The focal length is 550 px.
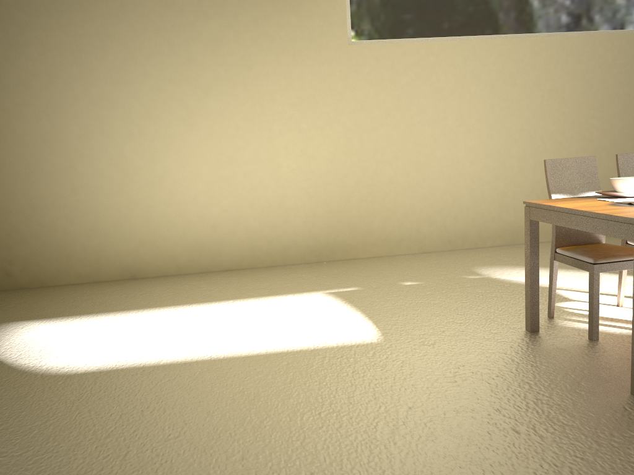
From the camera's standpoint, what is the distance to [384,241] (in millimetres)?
5881

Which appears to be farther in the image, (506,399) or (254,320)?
(254,320)

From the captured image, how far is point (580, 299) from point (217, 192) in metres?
3.46

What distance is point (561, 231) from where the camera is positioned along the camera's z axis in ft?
11.2

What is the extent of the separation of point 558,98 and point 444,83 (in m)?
1.29

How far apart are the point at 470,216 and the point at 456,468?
4.30 m

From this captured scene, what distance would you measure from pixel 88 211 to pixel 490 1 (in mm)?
4672

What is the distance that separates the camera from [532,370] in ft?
9.04

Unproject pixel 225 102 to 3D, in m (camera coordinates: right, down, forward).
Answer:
(-0.91, -1.34, 5.46)

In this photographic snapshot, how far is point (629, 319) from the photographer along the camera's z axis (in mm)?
3419

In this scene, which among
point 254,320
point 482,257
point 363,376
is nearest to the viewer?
point 363,376

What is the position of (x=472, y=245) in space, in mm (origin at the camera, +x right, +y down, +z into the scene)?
(1707, 92, 6020)

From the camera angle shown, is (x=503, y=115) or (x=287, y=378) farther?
(x=503, y=115)

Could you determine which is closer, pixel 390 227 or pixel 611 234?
pixel 611 234

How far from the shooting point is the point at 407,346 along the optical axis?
3214 mm

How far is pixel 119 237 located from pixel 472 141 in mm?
3790

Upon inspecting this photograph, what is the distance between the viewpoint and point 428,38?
226 inches

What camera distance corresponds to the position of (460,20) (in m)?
5.77

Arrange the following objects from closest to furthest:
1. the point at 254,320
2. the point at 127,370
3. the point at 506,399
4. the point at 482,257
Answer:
the point at 506,399 → the point at 127,370 → the point at 254,320 → the point at 482,257

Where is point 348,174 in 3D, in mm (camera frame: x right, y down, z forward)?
(326, -655, 5726)

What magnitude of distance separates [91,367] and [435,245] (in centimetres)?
386

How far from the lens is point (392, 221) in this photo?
5.86 metres

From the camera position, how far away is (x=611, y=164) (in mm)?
6096
